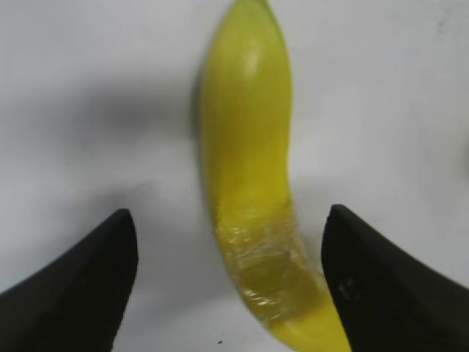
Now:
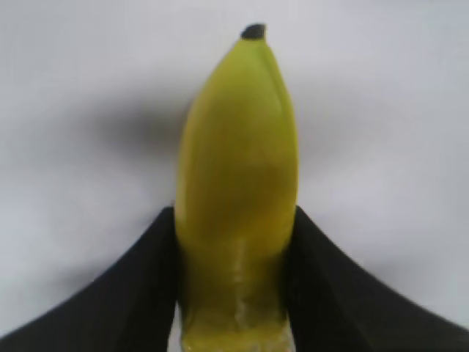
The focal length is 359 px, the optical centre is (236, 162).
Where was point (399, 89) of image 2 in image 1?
[366, 70]
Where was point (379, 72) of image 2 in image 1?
[352, 55]
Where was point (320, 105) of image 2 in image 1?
[303, 81]
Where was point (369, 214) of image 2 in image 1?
[337, 175]
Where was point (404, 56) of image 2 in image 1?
[372, 44]
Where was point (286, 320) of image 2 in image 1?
moved
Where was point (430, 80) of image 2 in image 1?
[391, 65]
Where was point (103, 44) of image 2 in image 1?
[123, 14]
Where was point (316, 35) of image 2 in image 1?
[304, 21]
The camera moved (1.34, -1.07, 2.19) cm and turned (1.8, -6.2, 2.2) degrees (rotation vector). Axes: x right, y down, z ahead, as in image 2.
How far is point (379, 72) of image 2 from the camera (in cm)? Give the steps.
In image 1: (352, 55)
Lens distortion: small
Without the rotation = (352, 55) rotated by (-1.8, 6.2, -2.2) degrees = (391, 58)
Disparity in y = 58 - 72 = -14 px
Pixels from centre = 58 - 162 = -104 px
Depth = (focal length × move down - pixels from centre × move ahead) / disparity = (359 × (-1.07) - (-104) × 2.19) / (-14) = (-384.13 - (-227.76)) / (-14) = -156.37 / (-14) = 11.2 cm
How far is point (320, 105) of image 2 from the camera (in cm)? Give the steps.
In image 1: (303, 81)
Lens distortion: small
Without the rotation = (303, 81) rotated by (-1.8, 6.2, -2.2) degrees = (341, 88)
Disparity in x = 341 - 320 = 21 px
Pixels from centre = 341 - 236 = 105 px
Depth = (focal length × move right - pixels from centre × move ahead) / disparity = (359 × 1.34 - 105 × 2.19) / 21 = (481.06 - 229.95) / 21 = 251.11 / 21 = 12.0 cm
